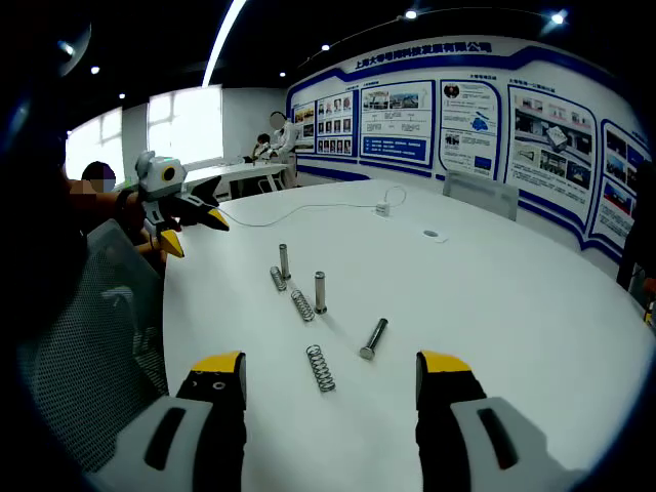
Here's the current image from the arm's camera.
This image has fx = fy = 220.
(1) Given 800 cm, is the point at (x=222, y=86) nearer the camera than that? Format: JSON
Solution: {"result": true}
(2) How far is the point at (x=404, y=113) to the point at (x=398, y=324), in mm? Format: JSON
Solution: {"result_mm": 2625}
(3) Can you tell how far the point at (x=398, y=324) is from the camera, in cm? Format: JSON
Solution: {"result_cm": 25.4}
